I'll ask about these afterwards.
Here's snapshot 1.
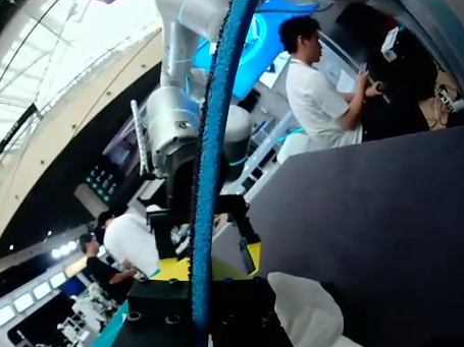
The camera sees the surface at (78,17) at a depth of 2.8 m.
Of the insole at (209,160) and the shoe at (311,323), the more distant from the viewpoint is the shoe.
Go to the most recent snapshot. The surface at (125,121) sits 5.7 m from the camera.
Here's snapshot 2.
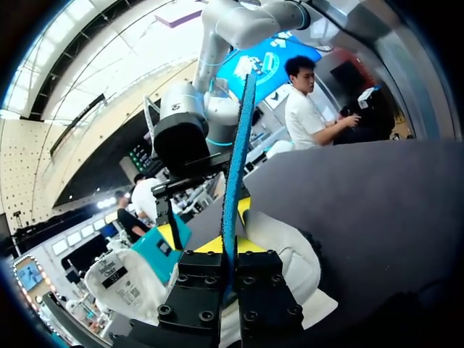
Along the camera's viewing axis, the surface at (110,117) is 3.8 m out.
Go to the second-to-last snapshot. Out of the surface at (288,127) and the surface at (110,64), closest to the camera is the surface at (288,127).
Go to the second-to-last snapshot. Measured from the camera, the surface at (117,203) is 5.7 m away.
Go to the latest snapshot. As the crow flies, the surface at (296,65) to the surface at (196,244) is 1.2 m.
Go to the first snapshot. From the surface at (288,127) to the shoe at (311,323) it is 2.4 m.
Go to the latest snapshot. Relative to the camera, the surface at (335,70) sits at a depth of 1.1 m.
